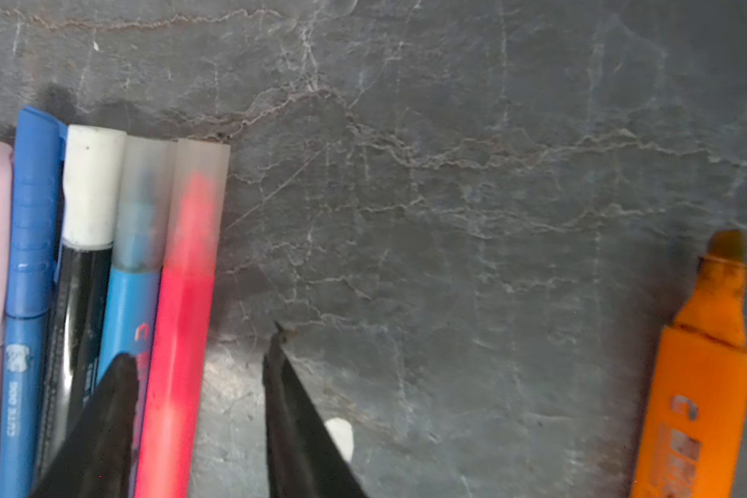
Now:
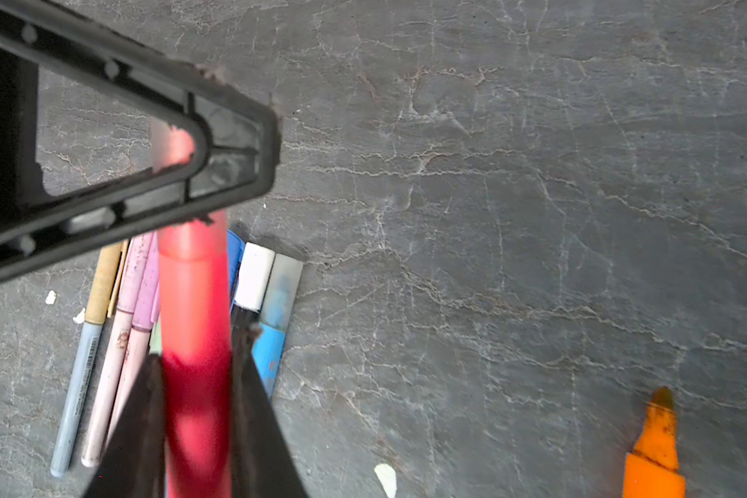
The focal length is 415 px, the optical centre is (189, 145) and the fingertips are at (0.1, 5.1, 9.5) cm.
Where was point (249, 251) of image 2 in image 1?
[75, 142]
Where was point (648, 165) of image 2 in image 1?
out of view
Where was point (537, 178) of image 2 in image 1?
out of view
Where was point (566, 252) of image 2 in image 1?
[601, 46]
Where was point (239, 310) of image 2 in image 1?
[74, 256]
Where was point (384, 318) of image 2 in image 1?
[323, 207]
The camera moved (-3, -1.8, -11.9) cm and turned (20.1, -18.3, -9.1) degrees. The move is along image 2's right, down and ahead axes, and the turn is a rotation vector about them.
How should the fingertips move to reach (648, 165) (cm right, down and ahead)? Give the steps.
Same point in image 1: out of view, so can't triangulate
Depth by eye ≈ 18.8 cm
Right of the camera = (x - centre x) × depth / focal length = (648 - 189) × 18.8 / 415 = 20.8 cm
Down from the camera = (y - centre y) × depth / focal length = (165 - 145) × 18.8 / 415 = 0.9 cm
From the fingertips = (right, down, depth) - fingertips = (20.8, 0.9, 18.8) - (0.1, 5.1, 9.5) = (20.7, -4.2, 9.3) cm
Between the fingers? no
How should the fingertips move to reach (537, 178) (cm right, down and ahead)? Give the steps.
Same point in image 1: out of view, so can't triangulate
Depth by eye ≈ 20.3 cm
Right of the camera = (x - centre x) × depth / focal length = (537 - 189) × 20.3 / 415 = 17.0 cm
Down from the camera = (y - centre y) × depth / focal length = (178 - 145) × 20.3 / 415 = 1.6 cm
From the fingertips = (right, down, depth) - fingertips = (17.0, 1.6, 20.3) - (0.1, 5.1, 9.5) = (16.9, -3.5, 10.8) cm
Between the fingers? no
